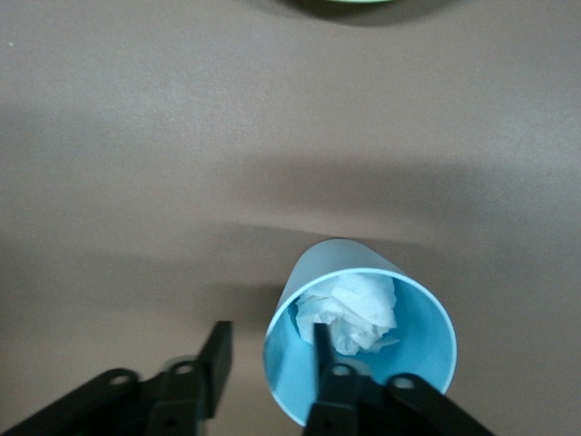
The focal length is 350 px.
How far does the camera sit from the spot at pixel 429,230? Say it as you would aloud.

Eight inches.

How much distance separates the camera from the spot at pixel 360,145? Say it as you would aloud.

Eight inches.

Guess how far the spot at pixel 449,147 is from the lens. Say it as you would aloud.

Eight inches.

Estimate depth: the spot at pixel 383,294. Say it as you would aloud.

Seven inches.

Less than 4 inches between the lens and the spot at pixel 59,317? Yes or no?

No.

